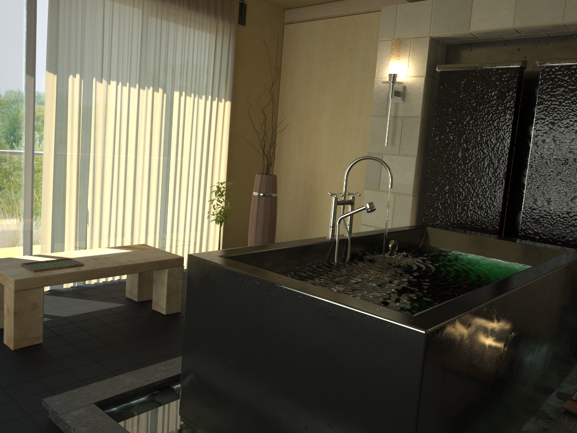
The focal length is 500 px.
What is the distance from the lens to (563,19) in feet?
10.6

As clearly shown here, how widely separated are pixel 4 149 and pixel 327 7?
3.15 m

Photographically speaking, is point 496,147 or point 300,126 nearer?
point 496,147

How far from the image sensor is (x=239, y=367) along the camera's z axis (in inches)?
73.6

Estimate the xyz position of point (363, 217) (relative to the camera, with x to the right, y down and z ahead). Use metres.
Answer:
(0.64, 0.08, 4.31)

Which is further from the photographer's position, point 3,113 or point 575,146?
point 3,113

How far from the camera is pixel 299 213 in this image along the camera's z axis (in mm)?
5221

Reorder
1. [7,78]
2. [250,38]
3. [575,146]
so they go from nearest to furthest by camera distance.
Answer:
[575,146] < [7,78] < [250,38]

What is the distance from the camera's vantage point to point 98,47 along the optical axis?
3779 mm

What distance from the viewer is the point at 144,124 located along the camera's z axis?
4.17 m

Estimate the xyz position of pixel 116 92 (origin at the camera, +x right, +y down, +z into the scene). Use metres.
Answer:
(-1.35, -0.92, 3.94)

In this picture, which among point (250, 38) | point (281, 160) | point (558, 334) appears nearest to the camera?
point (558, 334)

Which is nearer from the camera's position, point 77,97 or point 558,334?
point 558,334

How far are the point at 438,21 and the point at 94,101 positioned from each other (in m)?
2.69

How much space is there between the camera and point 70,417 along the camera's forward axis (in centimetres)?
200

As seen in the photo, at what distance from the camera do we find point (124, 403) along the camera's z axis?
88.9 inches

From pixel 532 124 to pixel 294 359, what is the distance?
2.88 metres

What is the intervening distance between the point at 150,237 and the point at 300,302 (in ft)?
9.71

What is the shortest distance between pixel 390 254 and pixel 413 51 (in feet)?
6.02

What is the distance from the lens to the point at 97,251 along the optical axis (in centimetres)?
349

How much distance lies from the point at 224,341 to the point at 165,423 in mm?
531

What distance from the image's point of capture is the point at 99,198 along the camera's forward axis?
3967 mm

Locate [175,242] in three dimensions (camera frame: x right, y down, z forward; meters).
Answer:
(-1.04, 0.30, 4.58)
